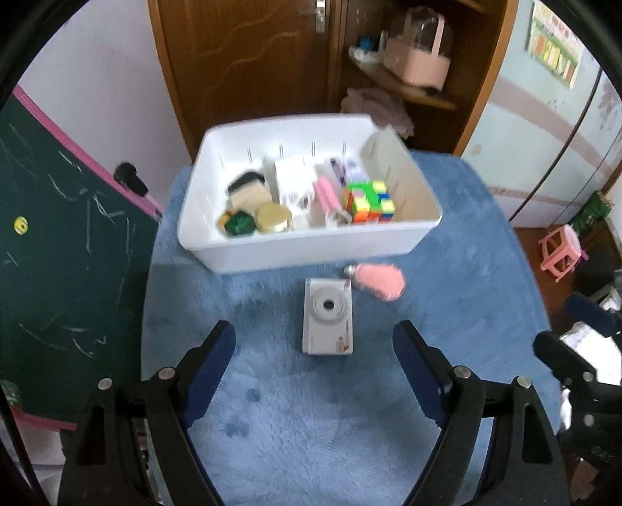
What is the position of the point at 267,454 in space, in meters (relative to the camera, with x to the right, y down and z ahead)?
(-0.049, 0.216, 0.198)

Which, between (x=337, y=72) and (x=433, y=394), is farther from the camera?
(x=337, y=72)

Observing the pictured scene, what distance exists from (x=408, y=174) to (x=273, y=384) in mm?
329

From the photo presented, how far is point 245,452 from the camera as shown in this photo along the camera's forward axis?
19.7 centimetres

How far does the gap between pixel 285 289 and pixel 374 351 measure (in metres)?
0.132

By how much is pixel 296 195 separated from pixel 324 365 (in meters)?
0.233

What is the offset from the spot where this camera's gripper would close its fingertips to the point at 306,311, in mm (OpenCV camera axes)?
(-5, 23, 135)

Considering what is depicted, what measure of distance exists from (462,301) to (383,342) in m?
0.138

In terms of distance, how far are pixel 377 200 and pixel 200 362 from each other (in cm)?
28.0

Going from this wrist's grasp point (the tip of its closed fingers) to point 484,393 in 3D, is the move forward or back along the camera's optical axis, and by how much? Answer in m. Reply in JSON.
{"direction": "back", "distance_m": 0.075}

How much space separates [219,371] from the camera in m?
0.089

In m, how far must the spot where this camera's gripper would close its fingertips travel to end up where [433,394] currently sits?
0.078

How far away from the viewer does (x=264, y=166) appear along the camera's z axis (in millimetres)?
405

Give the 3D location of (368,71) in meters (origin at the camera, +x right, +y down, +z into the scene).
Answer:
(0.209, -0.690, 0.657)

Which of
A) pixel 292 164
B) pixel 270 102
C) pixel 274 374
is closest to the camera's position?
pixel 274 374

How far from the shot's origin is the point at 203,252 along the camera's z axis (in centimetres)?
24.4

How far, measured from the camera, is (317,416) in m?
0.223

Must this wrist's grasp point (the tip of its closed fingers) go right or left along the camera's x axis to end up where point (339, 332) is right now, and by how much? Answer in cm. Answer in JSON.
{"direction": "right", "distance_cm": 3.1}

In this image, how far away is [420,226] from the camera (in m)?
0.249

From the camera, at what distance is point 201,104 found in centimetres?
99.1

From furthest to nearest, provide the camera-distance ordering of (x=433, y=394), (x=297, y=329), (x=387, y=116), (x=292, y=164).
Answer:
(x=387, y=116) > (x=292, y=164) > (x=297, y=329) > (x=433, y=394)

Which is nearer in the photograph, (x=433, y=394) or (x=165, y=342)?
(x=433, y=394)

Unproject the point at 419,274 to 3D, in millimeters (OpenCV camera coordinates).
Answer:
(150, 20, 309)

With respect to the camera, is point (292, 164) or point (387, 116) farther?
point (387, 116)

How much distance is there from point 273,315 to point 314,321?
0.053 m

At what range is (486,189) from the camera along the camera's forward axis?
0.408m

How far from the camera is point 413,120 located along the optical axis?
872mm
